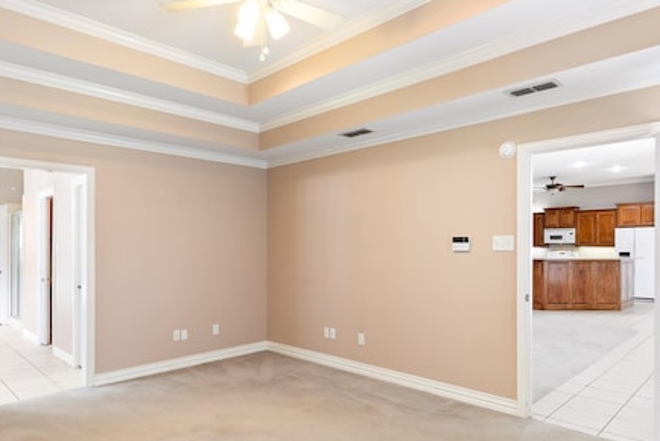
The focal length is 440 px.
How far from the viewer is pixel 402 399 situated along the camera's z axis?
399 centimetres

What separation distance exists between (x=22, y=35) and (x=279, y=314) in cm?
401

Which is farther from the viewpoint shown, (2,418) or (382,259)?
(382,259)

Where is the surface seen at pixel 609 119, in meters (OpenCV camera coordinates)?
(2.06, -0.73, 3.34)

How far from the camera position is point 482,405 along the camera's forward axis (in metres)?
3.80

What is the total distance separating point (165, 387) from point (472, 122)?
3.94 meters

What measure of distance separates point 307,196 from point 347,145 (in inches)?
35.5

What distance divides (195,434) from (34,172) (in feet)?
18.2

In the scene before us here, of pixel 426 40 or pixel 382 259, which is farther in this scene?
pixel 382 259

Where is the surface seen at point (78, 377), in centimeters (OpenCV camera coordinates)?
(-278, 174, 463)

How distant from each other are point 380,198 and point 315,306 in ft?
5.30

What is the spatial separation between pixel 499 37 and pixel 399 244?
2138 millimetres

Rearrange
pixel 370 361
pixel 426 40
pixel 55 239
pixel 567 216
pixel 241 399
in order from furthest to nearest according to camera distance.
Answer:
pixel 567 216 > pixel 55 239 > pixel 370 361 > pixel 241 399 > pixel 426 40

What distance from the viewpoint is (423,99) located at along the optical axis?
3.76 metres

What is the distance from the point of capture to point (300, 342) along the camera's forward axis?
5.52 m

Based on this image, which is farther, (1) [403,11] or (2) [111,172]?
(2) [111,172]

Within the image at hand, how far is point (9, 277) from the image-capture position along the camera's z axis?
7954 millimetres

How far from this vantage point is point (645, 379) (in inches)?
184

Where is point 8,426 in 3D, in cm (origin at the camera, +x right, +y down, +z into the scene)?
(-257, 165, 330)

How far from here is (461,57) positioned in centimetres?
344

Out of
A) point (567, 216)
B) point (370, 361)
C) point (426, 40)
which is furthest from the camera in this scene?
point (567, 216)

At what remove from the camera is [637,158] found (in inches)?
313

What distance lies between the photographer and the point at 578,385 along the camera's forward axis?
444 centimetres
